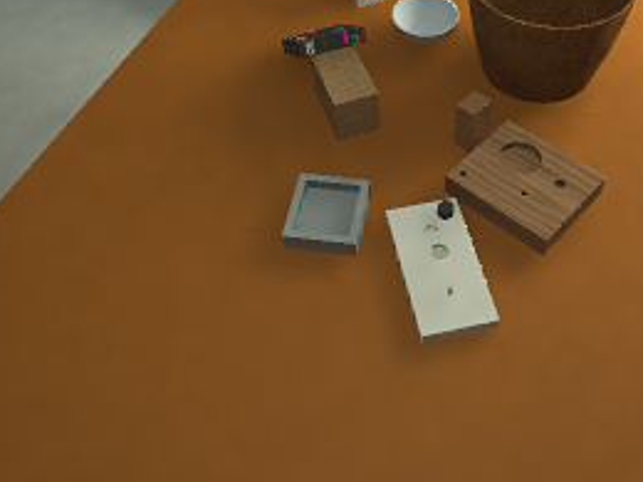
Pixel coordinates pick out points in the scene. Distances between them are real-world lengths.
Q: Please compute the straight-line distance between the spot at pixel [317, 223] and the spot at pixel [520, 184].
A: 227 mm.
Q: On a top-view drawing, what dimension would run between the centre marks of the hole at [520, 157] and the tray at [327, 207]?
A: 226 mm.
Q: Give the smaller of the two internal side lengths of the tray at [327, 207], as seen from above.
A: 62 mm.
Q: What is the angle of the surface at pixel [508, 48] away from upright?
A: 10 degrees.
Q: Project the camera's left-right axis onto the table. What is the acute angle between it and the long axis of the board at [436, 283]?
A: 80 degrees.
